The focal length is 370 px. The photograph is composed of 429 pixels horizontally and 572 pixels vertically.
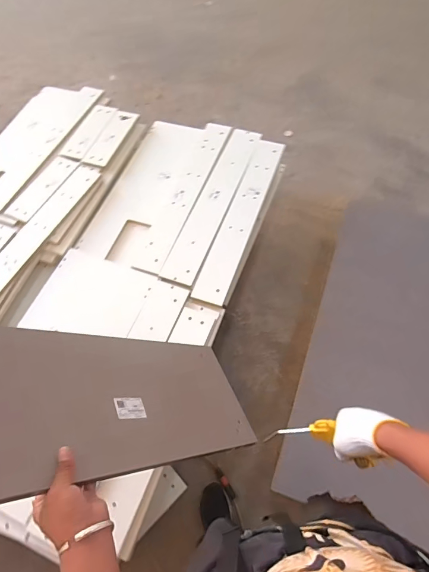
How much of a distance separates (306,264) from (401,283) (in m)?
0.425

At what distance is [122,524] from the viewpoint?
1.007m

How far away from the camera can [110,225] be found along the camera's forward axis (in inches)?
57.02

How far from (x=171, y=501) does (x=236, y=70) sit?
2.080 metres

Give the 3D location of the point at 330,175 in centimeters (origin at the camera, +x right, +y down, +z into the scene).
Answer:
(53.6, -51.2, 172.0)

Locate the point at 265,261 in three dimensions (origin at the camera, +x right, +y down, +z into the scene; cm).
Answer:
(23.8, -11.4, 172.5)

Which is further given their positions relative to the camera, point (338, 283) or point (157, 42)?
point (157, 42)

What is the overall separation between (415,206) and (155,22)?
175.8 cm

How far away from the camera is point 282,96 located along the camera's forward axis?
200.9 cm

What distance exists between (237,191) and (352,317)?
0.656m

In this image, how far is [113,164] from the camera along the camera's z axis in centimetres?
158.0

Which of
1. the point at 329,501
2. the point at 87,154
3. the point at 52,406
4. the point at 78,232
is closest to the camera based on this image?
the point at 52,406

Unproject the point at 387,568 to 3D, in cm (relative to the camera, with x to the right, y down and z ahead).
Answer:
(15.5, 25.4, 33.5)

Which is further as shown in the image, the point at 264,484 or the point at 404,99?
the point at 404,99

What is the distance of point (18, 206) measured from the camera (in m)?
1.481

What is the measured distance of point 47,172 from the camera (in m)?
1.554

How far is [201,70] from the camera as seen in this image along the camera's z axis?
2.088m

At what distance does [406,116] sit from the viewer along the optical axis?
1.894 meters

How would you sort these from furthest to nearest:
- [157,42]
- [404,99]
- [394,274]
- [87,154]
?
[157,42]
[404,99]
[87,154]
[394,274]

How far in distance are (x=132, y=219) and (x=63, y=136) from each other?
0.536 meters

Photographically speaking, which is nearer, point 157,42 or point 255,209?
point 255,209

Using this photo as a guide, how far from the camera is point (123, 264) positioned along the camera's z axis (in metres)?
1.379

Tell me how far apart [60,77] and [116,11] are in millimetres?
509
